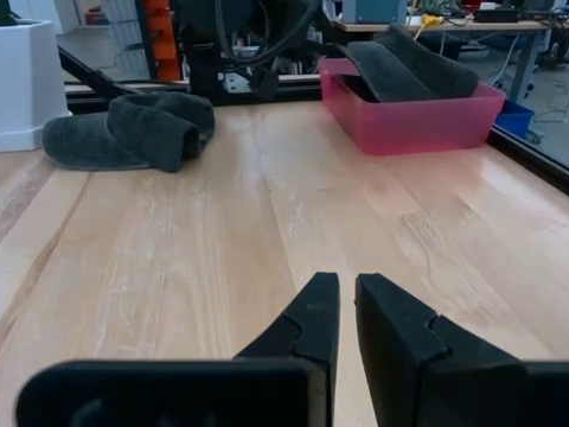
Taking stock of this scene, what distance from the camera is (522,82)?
2.828 m

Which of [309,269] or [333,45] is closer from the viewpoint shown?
[309,269]

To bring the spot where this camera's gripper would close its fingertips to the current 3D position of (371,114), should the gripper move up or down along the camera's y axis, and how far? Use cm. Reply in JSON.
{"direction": "up", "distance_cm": 13.2}

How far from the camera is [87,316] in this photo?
266 mm

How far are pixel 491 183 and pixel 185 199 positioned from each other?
32.5 cm

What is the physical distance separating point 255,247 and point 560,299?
0.232 m

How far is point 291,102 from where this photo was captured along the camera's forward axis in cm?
67.0

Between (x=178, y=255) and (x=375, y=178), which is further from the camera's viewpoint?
(x=375, y=178)

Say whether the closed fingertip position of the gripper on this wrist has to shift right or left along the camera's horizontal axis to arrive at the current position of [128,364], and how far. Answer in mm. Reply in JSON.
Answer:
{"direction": "left", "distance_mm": 32}

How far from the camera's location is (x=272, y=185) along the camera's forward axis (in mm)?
413

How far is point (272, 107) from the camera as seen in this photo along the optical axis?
0.645m

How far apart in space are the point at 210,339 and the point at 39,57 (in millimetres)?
421

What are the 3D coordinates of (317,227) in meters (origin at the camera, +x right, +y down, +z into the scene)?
(0.030, 0.012, 0.347)

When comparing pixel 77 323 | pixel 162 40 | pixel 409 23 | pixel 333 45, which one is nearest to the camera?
pixel 77 323

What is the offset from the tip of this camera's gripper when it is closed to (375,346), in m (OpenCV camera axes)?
(0.003, 0.010, -0.024)

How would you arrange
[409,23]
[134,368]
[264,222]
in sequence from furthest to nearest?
[409,23] → [264,222] → [134,368]

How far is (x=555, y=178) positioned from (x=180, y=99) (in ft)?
1.487

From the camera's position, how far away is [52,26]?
19.07 inches

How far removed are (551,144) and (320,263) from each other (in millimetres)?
2951

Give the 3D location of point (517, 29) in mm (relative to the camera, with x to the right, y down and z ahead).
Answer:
(1355, -1073, 2168)

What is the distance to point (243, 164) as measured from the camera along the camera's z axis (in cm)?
46.0

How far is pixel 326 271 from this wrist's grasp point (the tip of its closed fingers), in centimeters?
19.2

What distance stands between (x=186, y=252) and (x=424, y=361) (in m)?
0.281

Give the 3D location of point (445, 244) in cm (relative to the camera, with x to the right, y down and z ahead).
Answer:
(13.6, 2.7, 32.0)

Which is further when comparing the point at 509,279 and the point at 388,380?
the point at 509,279

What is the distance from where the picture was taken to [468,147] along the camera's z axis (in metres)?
0.487

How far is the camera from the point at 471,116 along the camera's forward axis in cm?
45.7
